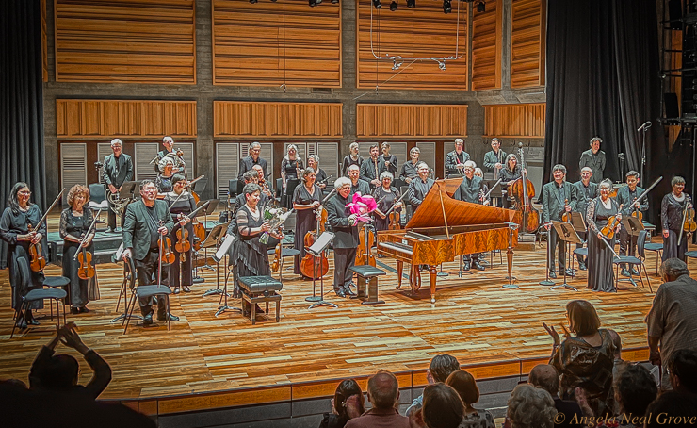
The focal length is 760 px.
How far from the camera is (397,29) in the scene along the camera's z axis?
17844mm

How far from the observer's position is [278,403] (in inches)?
229

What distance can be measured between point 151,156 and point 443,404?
558 inches

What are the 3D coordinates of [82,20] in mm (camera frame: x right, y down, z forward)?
(-5418, -3942, 15531)

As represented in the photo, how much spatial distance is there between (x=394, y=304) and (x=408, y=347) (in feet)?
5.99

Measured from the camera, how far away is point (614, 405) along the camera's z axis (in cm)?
427

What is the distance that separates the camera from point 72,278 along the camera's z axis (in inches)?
339

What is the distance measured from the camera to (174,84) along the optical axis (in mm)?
16375

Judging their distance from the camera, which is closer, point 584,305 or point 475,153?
point 584,305

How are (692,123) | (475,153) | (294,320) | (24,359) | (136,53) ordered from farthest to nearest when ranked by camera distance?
1. (475,153)
2. (136,53)
3. (692,123)
4. (294,320)
5. (24,359)

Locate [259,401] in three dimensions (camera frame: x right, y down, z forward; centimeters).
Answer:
(-68, 144, 586)

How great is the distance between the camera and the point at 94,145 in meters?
16.1

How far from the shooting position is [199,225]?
34.0 ft

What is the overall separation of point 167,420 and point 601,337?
305 cm

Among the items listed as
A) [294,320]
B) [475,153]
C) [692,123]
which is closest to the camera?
[294,320]

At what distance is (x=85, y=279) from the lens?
8719 millimetres

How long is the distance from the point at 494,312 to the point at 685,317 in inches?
163

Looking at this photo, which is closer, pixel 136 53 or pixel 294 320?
pixel 294 320

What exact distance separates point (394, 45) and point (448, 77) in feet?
5.20

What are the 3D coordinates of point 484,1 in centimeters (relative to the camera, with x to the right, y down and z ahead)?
(310, -484, 1739)

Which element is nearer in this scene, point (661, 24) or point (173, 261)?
point (173, 261)

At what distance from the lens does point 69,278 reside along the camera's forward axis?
28.1 ft

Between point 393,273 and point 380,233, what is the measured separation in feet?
6.03
